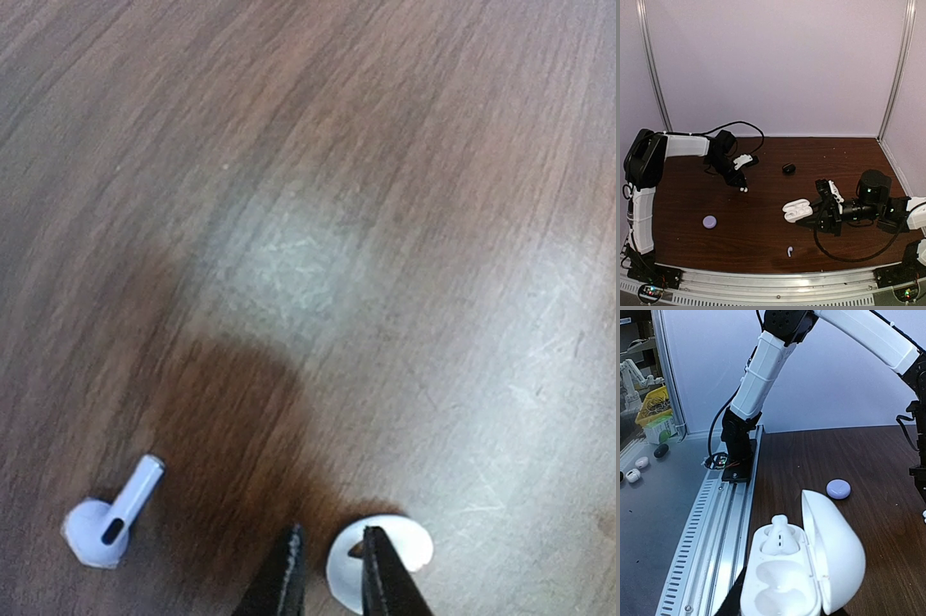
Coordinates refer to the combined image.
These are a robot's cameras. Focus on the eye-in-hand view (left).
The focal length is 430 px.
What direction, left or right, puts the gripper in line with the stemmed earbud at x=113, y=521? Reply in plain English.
Measured against the claw, the stemmed earbud at x=113, y=521 lies left.
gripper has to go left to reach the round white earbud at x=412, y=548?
no
